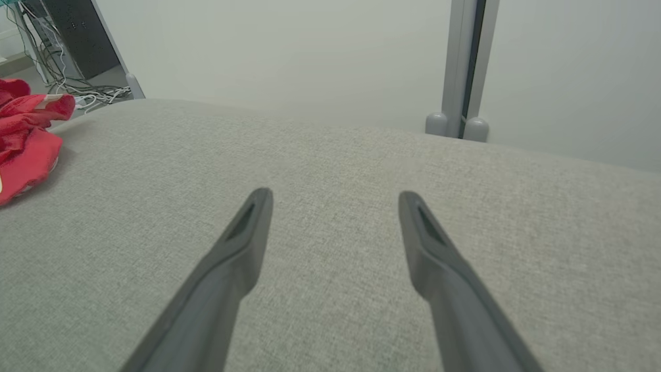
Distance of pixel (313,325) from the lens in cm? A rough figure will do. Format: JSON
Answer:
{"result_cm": 16}
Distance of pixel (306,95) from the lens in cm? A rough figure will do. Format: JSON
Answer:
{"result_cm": 70}
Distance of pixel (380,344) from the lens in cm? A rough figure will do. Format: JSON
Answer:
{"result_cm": 15}
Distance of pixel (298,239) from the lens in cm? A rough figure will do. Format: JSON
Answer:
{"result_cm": 20}
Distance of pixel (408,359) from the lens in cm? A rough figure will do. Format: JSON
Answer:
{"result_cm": 14}
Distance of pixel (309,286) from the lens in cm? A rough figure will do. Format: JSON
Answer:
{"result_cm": 17}
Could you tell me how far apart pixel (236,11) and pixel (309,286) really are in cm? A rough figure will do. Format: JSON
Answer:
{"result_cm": 67}
